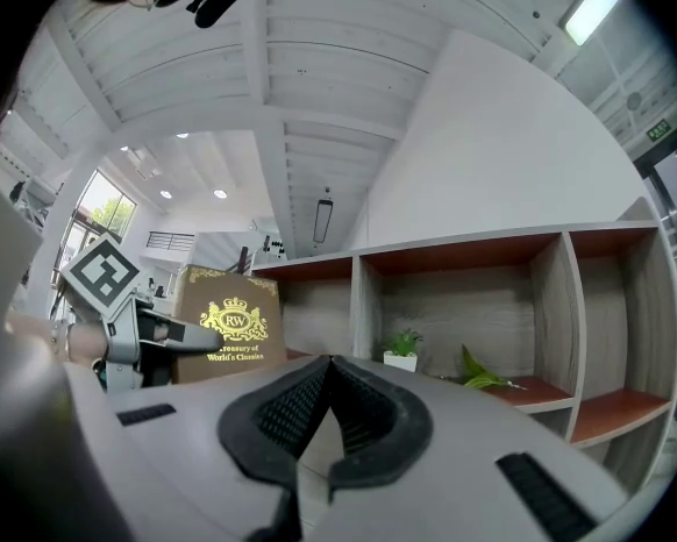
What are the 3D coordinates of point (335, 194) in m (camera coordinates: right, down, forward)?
(-0.039, -1.114, 2.437)

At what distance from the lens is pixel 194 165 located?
330.5 centimetres

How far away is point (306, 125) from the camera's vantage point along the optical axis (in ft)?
4.651

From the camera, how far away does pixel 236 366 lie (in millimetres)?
187

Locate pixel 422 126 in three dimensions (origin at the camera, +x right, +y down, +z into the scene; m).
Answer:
(0.620, -1.052, 0.991)

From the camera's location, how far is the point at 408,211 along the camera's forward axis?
3.912 feet

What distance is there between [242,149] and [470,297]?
4.548 metres

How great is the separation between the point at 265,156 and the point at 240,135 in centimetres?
224.6

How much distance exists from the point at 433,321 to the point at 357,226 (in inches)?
99.12

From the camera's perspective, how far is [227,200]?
495.9cm

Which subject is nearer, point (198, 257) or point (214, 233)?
point (198, 257)

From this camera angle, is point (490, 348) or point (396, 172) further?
point (396, 172)

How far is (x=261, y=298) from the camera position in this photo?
0.274m

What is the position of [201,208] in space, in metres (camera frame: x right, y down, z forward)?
(-4.829, -2.218, 5.048)

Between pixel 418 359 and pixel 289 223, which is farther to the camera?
pixel 289 223

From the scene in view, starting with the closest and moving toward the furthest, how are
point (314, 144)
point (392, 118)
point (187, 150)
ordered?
1. point (392, 118)
2. point (314, 144)
3. point (187, 150)

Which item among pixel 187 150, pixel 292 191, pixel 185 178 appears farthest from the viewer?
pixel 185 178

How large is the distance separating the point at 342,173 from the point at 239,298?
2209 mm

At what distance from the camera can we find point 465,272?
0.300 metres

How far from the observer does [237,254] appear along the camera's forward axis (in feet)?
14.776

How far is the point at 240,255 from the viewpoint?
4.681m

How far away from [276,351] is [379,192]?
1965mm

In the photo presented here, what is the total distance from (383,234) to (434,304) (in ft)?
4.557
